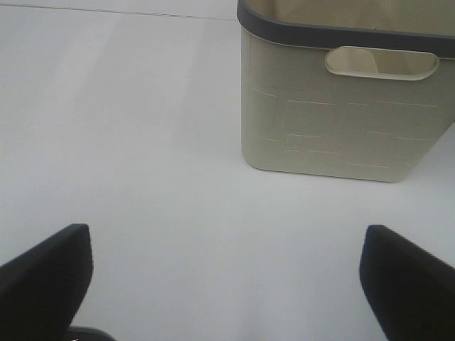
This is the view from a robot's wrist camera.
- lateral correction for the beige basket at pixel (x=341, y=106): right
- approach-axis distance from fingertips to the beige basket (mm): 235
